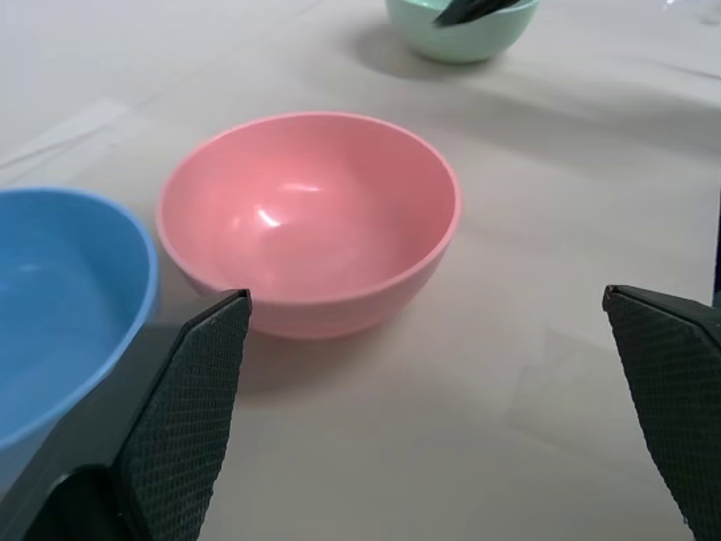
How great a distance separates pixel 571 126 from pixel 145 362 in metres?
0.392

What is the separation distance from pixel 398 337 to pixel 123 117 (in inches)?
11.15

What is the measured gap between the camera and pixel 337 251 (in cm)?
28.2

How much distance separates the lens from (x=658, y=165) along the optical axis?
1.184ft

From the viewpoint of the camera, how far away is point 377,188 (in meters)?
0.289

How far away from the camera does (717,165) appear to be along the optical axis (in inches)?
14.23

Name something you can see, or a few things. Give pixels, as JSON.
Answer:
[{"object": "green bowl", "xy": [452, 43]}]

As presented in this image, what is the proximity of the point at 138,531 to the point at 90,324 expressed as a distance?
0.212m

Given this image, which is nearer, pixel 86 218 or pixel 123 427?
pixel 123 427

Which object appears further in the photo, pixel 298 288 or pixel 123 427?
pixel 298 288

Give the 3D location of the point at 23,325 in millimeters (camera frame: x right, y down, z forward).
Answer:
(-156, 26, 246)

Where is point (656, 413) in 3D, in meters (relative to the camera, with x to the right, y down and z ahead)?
(0.049, 0.024, 0.084)

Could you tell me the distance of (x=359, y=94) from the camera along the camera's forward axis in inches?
16.52

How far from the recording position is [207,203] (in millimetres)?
268

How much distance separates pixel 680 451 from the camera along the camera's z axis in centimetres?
7.7

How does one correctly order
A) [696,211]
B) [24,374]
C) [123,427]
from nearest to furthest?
[123,427]
[24,374]
[696,211]

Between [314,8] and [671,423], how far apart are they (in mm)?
568

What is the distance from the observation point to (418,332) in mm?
258
